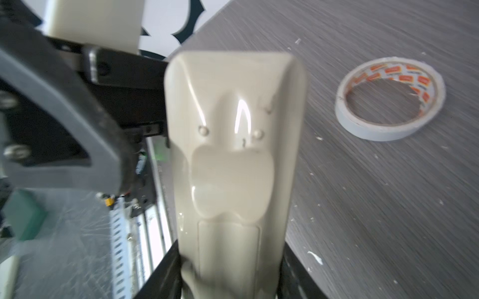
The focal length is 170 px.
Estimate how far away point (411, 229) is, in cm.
16.2
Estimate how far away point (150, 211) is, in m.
0.30
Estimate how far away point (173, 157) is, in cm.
6.2
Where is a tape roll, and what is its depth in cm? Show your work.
Pixel: (411, 72)
Edges: (390, 57), (390, 140)
Apparent size = 140 - 57 = 83 px
Actual size ≈ 9.4 cm
Depth = focal length · actual size / apparent size = 170 · 9.4 / 83 = 19.3 cm
